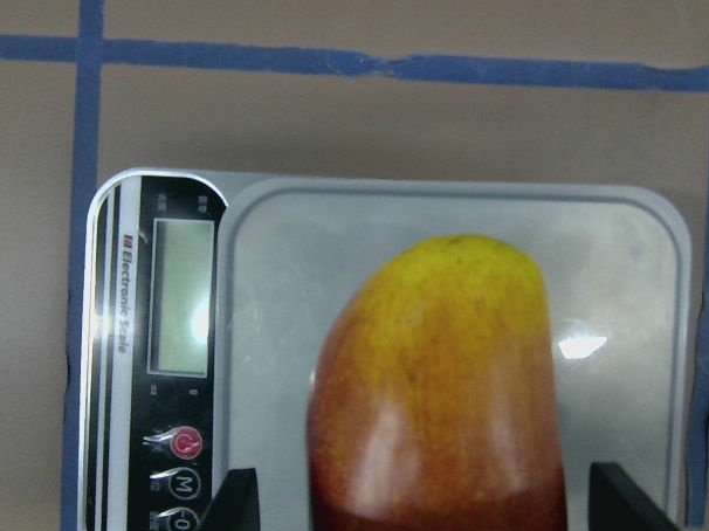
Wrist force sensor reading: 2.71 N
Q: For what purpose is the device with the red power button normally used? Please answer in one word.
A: Weighing
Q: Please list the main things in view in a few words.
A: Mango, electronic scale, blue tape, gripper fingers
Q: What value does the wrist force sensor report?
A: The wrist force sensor reports 2.71 N.
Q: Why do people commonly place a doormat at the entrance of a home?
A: A doormat allows people to wipe dirt and moisture from their shoes before entering.
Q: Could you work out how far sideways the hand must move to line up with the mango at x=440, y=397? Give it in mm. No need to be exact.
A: right by 2
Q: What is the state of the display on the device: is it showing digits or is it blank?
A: The display is blank.
